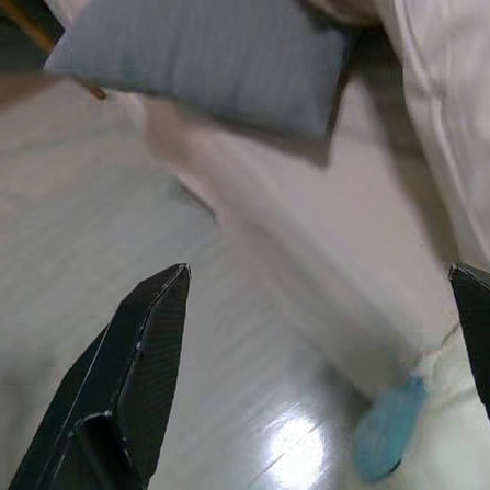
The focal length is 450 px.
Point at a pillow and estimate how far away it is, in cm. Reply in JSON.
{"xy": [215, 37], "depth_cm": 34.6}
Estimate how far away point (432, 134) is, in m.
0.23
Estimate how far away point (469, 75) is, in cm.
19.4
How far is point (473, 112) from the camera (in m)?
0.19
